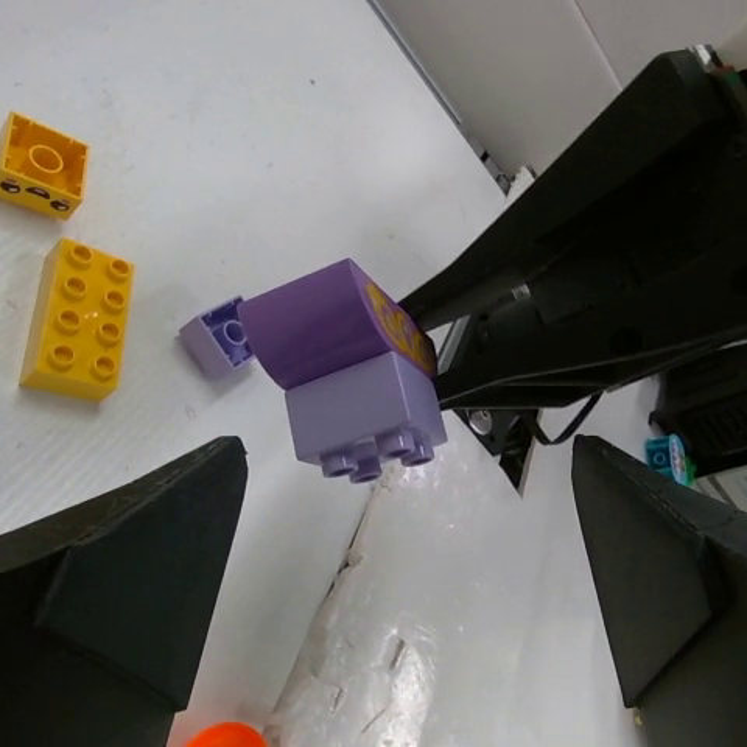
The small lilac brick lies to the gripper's left.
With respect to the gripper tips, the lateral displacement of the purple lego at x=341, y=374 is 16 mm to the left.
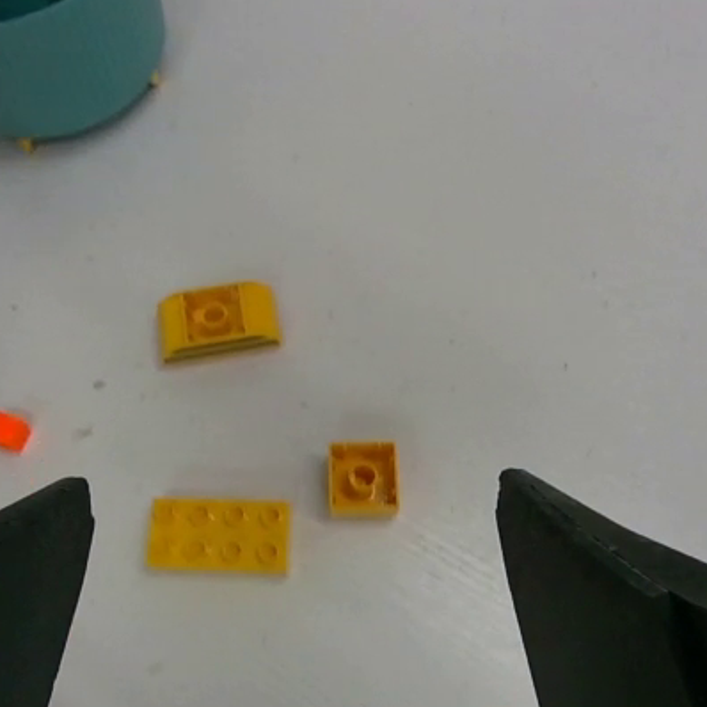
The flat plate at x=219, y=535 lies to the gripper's left.
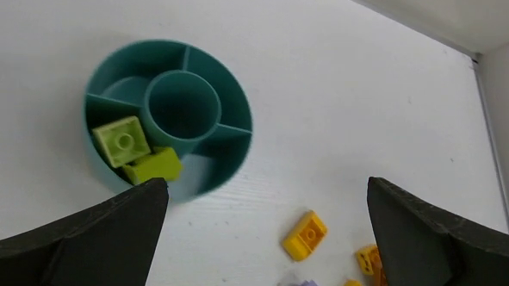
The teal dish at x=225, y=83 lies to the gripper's left.
